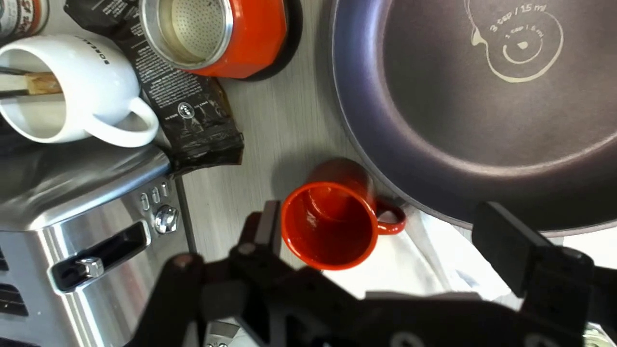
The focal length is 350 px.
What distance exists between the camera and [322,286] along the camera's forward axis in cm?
9.3

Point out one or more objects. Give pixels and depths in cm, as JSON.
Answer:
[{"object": "pan", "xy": [482, 111], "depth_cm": 32.2}, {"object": "white cloth", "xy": [400, 267], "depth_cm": 35.7}, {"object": "red cup", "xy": [328, 226], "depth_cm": 39.5}, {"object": "counter", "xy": [289, 115], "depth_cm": 37.9}]

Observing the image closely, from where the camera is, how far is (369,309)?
0.275 ft

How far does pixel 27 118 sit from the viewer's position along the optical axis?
353 millimetres

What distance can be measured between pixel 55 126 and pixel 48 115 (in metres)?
0.016

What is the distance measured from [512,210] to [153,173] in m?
0.357

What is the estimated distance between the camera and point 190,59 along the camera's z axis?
27.4 centimetres

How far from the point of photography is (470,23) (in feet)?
0.988

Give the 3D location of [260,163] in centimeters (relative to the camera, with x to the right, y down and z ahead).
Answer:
(-5.5, -1.2, 40.9)

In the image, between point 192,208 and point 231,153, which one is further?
point 192,208

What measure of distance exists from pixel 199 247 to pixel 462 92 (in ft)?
1.217

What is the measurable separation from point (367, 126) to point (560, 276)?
23.5 cm

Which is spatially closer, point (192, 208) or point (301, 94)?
point (301, 94)

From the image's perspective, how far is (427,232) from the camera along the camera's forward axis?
13.20 inches

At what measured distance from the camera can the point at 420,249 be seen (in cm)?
34.0

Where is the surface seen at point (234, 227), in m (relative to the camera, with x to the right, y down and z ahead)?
(-0.094, 0.068, 0.452)

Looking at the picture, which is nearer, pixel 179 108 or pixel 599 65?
pixel 599 65

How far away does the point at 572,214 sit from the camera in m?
0.295
